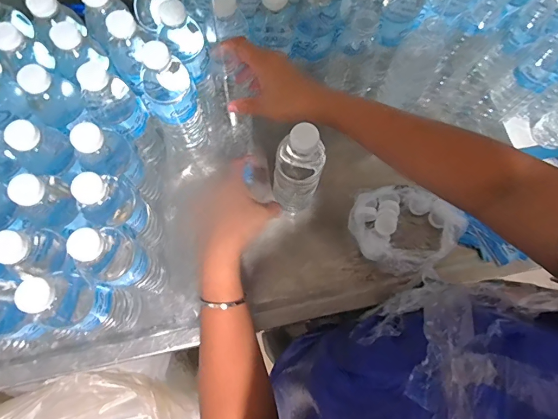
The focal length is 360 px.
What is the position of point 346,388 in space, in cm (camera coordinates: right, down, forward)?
(5.6, 14.9, 30.3)

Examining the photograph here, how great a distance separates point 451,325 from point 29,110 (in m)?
0.501

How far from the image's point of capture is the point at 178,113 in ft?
1.588

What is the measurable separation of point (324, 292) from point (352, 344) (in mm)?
150

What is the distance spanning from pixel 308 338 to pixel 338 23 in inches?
19.54

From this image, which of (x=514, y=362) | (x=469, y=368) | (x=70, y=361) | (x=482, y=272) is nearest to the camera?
(x=514, y=362)

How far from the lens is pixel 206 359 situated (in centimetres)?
37.0

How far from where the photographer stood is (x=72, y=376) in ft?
1.644

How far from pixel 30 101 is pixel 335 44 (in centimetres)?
40.2

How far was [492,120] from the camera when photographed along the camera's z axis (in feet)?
2.038

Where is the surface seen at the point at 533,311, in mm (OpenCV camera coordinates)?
(174, 70, 251)

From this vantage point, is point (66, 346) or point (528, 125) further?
point (528, 125)

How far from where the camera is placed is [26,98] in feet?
1.400

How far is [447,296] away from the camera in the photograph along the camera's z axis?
0.316 meters

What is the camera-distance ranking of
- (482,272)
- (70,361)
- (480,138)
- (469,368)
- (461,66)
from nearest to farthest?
(469,368) < (480,138) < (70,361) < (482,272) < (461,66)

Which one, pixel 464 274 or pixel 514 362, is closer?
pixel 514 362

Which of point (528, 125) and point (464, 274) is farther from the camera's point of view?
point (528, 125)

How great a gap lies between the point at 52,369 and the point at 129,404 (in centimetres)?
21.2

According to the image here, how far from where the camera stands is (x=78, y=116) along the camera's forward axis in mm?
447

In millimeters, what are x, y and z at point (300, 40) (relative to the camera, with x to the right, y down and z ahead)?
(31, -239, 515)

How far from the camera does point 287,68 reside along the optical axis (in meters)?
0.402

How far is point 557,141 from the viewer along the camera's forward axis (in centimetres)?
66.2

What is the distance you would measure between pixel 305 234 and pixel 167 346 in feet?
0.867
